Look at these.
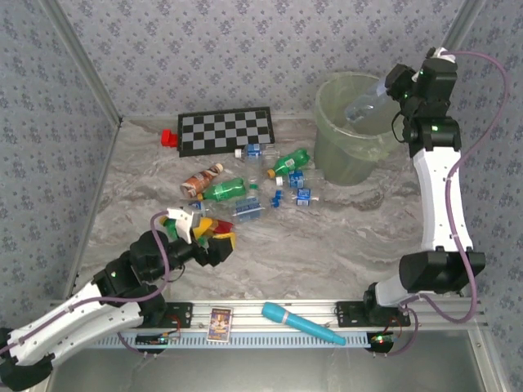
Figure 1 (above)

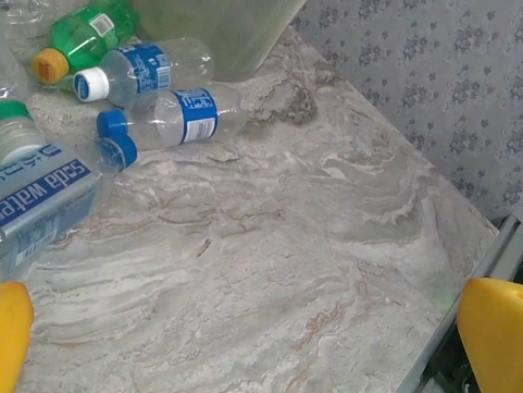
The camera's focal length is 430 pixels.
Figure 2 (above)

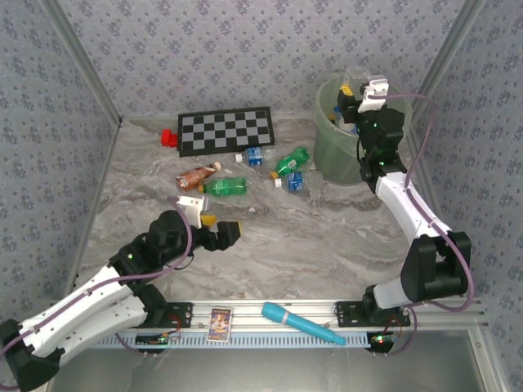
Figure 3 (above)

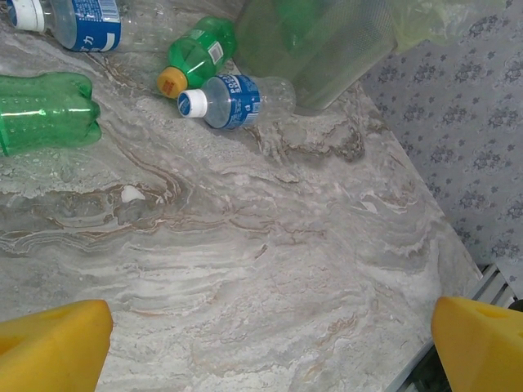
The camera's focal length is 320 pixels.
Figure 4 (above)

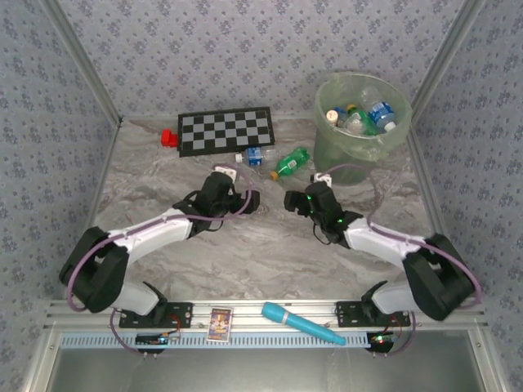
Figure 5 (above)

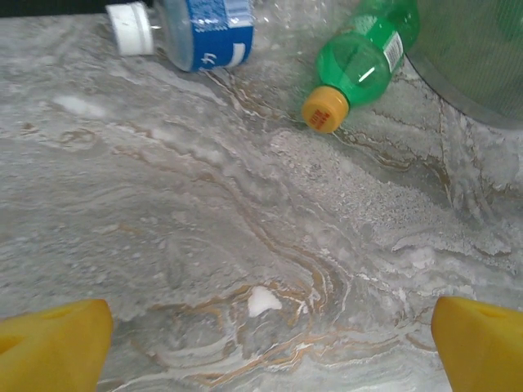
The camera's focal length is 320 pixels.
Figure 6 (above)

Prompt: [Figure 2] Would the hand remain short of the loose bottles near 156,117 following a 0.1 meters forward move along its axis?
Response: Yep

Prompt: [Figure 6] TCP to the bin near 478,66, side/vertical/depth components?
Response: Roughly 0.186 meters to the right, 0.055 meters up and 0.239 meters forward.

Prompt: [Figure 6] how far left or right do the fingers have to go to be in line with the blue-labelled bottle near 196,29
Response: My estimate is 0.047 meters to the left.

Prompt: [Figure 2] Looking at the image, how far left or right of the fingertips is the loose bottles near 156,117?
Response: Roughly 0.081 meters to the left.

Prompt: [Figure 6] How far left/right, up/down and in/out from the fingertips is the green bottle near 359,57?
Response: Shift 0.065 meters to the right, 0.063 meters up and 0.185 meters forward.

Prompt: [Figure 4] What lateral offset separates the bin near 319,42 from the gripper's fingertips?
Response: 0.064 meters to the right, more or less.

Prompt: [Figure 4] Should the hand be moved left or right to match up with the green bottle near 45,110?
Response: Left, as far as I can tell.

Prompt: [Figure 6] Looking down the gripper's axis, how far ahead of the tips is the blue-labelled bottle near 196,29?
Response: The blue-labelled bottle near 196,29 is 0.159 meters ahead.

